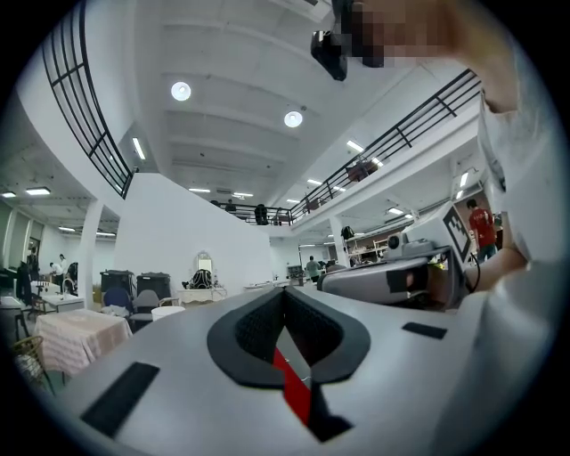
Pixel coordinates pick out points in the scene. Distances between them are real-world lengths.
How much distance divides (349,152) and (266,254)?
5.76m

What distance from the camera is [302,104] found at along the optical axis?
3655 millimetres

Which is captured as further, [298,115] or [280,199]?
[280,199]

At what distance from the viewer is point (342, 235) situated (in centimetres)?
356.5

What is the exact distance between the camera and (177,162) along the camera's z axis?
16.264ft

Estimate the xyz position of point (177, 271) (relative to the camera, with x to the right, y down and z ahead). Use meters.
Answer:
(-2.281, 0.979, 2.351)

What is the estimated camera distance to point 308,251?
853.0cm

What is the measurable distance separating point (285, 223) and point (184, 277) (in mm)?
4765

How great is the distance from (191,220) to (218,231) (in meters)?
0.70

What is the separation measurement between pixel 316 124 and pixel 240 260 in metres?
5.43

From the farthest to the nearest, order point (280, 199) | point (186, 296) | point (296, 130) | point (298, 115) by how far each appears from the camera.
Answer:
point (280, 199) → point (296, 130) → point (298, 115) → point (186, 296)

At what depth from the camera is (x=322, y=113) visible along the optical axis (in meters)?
4.01

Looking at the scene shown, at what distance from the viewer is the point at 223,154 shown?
17.419ft

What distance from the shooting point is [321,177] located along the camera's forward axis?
709.4 cm

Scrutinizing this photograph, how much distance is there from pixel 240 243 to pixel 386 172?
3.81 meters

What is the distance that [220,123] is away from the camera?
12.861 feet

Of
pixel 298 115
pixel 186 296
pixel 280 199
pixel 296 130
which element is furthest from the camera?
pixel 280 199

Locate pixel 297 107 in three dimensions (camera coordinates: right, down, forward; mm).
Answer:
(467, -4105, 3758)

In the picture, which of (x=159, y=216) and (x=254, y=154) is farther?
(x=254, y=154)

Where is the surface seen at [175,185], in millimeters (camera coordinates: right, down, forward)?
(-2804, -1032, 2848)

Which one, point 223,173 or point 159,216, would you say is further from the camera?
point 223,173

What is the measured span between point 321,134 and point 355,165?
7.039 ft

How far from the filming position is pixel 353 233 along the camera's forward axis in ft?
11.56
